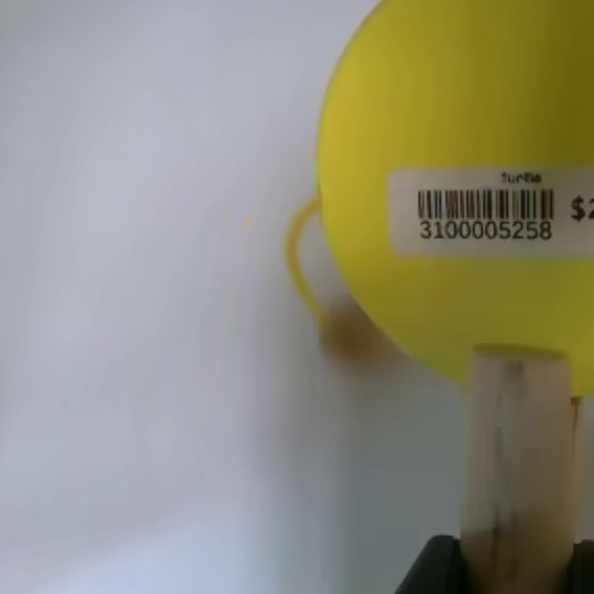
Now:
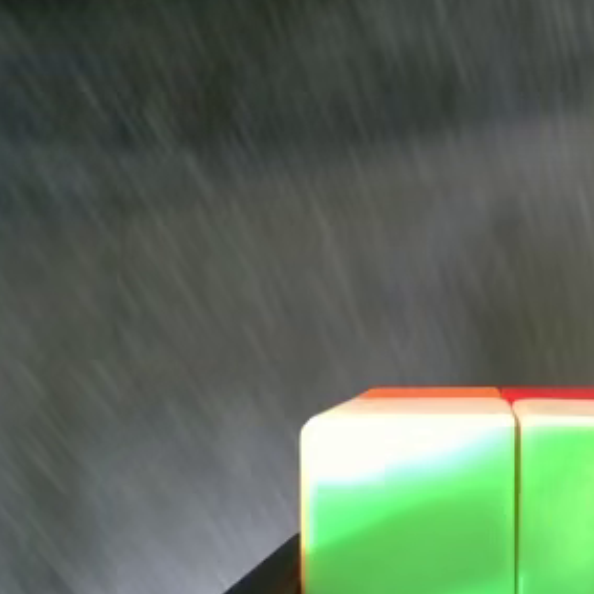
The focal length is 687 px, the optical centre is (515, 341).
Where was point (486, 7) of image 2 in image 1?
out of view
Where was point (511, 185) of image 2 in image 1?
out of view
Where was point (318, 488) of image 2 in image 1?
moved
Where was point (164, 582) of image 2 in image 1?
out of view
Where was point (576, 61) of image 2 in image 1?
out of view
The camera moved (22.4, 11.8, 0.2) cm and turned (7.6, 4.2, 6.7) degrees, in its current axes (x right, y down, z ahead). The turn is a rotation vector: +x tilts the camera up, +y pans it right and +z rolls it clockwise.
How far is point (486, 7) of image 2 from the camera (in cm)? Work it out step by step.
Match in image 1: out of view, so can't triangulate
Depth by eye: about 22.3 cm
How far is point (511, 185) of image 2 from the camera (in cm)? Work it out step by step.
Match in image 1: out of view, so can't triangulate
Depth by eye: about 21.4 cm
